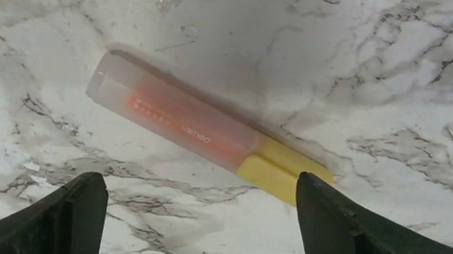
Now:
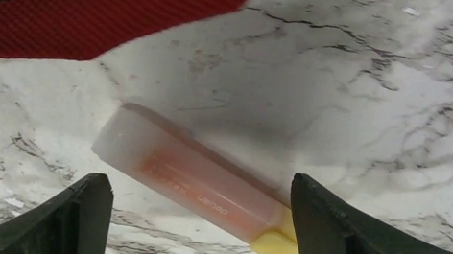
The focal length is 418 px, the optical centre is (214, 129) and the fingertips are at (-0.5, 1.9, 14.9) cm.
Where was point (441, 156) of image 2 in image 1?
[395, 65]
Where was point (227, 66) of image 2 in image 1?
[189, 2]
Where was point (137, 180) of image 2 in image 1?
[128, 117]
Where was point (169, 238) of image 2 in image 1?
[170, 186]
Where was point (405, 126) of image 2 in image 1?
[355, 38]
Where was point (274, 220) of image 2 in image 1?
[254, 146]
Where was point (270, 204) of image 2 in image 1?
[249, 132]
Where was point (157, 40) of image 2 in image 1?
out of view
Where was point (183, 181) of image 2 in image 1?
[167, 113]
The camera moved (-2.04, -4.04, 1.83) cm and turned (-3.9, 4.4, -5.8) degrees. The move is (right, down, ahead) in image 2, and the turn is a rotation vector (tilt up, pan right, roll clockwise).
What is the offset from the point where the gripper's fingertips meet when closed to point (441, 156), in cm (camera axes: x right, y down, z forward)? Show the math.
Same point in image 1: (395, 65)
Lens distortion: small
Without the rotation = (395, 65) rotated by (3.9, -4.4, 5.8) degrees = (367, 55)
Disparity in y = 55 - 156 = -101 px
Pixels from centre = 55 - 129 = -74 px
Depth = (focal length × move down - pixels from centre × move ahead) / disparity = (418 × (-4.04) - (-74) × 1.83) / (-101) = (-1688.72 - (-135.42)) / (-101) = -1553.3 / (-101) = 15.4 cm
Right of the camera = (x - centre x) × depth / focal length = (441 - 214) × 15.4 / 418 = 8.4 cm
Down from the camera = (y - centre y) × depth / focal length = (156 - 129) × 15.4 / 418 = 1.0 cm
From the fingertips = (right, down, depth) - fingertips = (8.4, 1.0, 15.4) - (-0.5, 1.9, 14.9) = (8.9, -0.9, 0.5) cm
Between the fingers? no
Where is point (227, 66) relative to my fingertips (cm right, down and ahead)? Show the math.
Same point in image 1: (189, 2)
Lens distortion: small
Without the rotation = (189, 2) rotated by (3.9, -4.4, 5.8) degrees = (171, -34)
Disparity in y = -34 - 66 = -100 px
Pixels from centre = -34 - 129 = -163 px
Depth = (focal length × move down - pixels from centre × move ahead) / disparity = (418 × (-4.04) - (-163) × 1.83) / (-100) = (-1688.72 - (-298.29)) / (-100) = -1390.43 / (-100) = 13.9 cm
Right of the camera = (x - centre x) × depth / focal length = (227 - 214) × 13.9 / 418 = 0.4 cm
Down from the camera = (y - centre y) × depth / focal length = (66 - 129) × 13.9 / 418 = -2.1 cm
From the fingertips = (right, down, depth) - fingertips = (0.4, -2.1, 13.9) - (-0.5, 1.9, 14.9) = (0.9, -4.0, -1.0) cm
Between the fingers? no
